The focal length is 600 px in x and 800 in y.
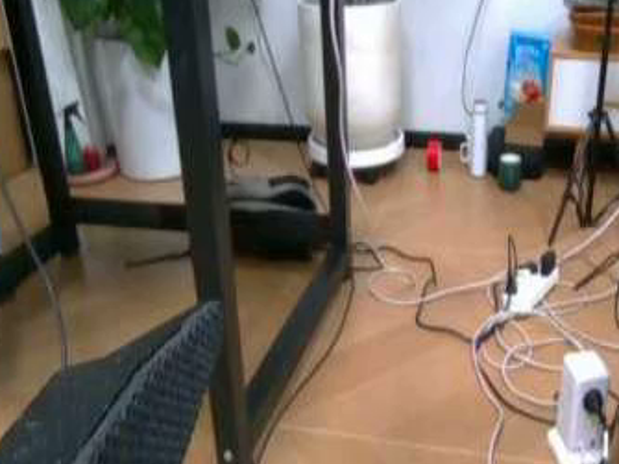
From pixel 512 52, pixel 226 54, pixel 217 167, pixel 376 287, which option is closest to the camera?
pixel 217 167

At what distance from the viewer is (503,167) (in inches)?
86.41

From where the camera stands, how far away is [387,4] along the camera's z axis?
87.76 inches

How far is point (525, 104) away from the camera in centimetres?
222.5

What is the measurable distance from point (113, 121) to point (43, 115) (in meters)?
0.666

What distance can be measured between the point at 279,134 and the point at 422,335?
150.0 cm

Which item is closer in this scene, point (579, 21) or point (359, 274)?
point (359, 274)

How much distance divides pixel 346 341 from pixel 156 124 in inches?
50.13

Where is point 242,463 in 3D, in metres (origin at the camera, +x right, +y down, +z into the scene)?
(-0.120, 0.321, 1.119)

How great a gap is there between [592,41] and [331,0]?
3.856 feet

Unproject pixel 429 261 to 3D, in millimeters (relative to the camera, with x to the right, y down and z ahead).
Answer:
(367, 66, 1788)

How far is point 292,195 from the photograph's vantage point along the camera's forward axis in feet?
5.873

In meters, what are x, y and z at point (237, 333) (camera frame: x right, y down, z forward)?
(-0.121, 0.134, 1.073)

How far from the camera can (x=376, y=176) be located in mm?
2369

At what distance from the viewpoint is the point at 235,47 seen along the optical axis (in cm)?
243.2

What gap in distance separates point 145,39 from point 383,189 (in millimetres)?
935

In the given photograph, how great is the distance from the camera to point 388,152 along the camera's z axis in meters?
2.343

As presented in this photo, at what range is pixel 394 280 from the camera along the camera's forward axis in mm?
1736

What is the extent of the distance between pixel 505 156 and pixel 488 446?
1255mm

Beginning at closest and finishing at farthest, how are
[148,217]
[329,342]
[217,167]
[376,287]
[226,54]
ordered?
1. [217,167]
2. [329,342]
3. [376,287]
4. [148,217]
5. [226,54]

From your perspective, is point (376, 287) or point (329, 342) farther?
point (376, 287)

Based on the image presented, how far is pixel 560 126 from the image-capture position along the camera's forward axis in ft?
7.023
